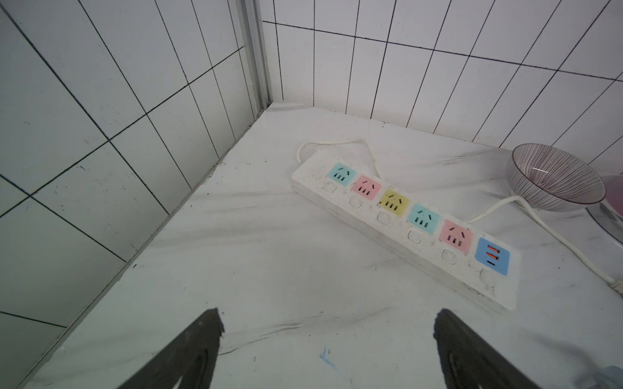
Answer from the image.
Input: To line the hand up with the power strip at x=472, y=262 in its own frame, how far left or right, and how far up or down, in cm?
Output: Right: 17.0 cm, then down: 8.8 cm.
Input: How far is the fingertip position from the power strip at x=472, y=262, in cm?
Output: Approximately 23.0 cm.
